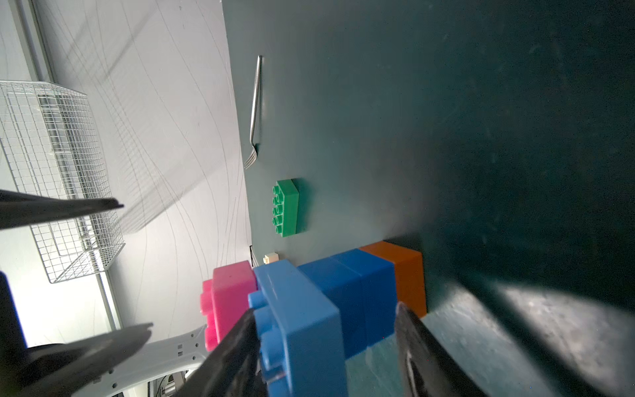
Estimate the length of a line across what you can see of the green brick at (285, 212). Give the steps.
Real span ≈ 6.9 cm
Edges: (285, 179), (285, 236)
Span in the image = 236 - 179 = 57 px
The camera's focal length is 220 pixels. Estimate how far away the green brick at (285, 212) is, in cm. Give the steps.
Distance = focal length × real span / span in the image = 220 × 6.9 / 57 = 26.6 cm
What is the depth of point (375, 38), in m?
0.129
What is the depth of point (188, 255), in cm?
77.7
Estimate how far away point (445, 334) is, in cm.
10.7
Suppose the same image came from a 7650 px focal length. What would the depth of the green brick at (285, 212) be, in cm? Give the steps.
Distance = focal length × real span / span in the image = 7650 × 6.9 / 57 = 926.1 cm
